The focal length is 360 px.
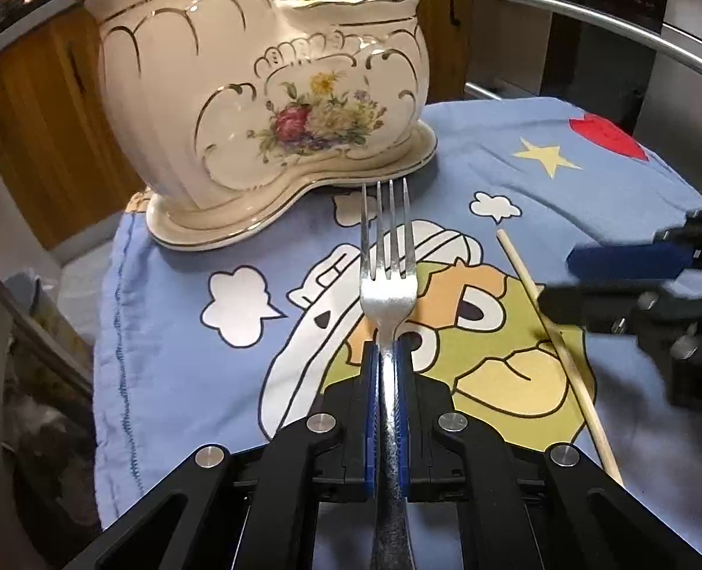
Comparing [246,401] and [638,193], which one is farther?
[638,193]

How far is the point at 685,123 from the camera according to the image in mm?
287

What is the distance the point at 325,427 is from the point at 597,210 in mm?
215

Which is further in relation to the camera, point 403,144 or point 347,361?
point 403,144

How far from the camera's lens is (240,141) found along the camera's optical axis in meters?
0.142

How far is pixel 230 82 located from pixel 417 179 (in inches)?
5.35

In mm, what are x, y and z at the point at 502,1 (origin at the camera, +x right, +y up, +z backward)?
(254, 500, -448)

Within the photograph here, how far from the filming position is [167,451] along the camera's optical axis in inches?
4.74

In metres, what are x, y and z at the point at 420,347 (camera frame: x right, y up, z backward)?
(0.029, -0.026, -0.147)

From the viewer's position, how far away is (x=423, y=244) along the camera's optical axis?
185 mm

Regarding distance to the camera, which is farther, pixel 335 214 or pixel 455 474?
pixel 335 214

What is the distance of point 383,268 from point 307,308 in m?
0.040

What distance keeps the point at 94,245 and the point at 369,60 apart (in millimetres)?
1224

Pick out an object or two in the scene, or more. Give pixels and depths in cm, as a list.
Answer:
- utensil holder [265,111]: 14.0 cm
- fork [386,280]: 14.9 cm
- chopstick [558,344]: 13.8 cm

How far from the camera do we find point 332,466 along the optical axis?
0.073m

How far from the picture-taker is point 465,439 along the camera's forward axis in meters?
0.072

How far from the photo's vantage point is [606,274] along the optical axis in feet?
0.426

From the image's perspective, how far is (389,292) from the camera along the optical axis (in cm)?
14.5
